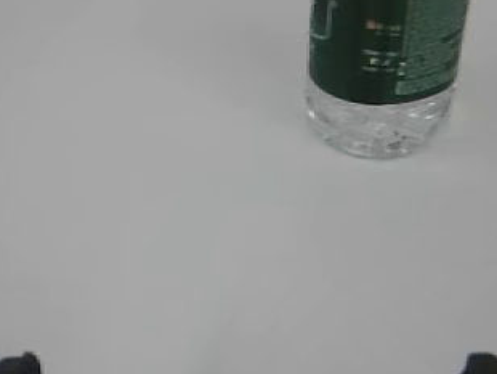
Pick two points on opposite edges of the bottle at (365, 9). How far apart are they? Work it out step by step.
Physical size ≈ 5.5 cm
Opposite edges: (311, 7), (467, 13)
Apparent size = √((467 − 311)² + (13 − 7)²) = 156 px
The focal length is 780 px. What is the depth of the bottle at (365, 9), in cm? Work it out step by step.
Distance = focal length × physical size ÷ apparent size = 780 × 5.5 ÷ 156 = 27.5 cm
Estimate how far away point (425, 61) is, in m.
0.284
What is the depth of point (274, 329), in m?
0.251
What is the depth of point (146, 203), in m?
0.297
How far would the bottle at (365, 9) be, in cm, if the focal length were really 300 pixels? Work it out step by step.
Distance = focal length × physical size ÷ apparent size = 300 × 5.5 ÷ 156 = 10.6 cm
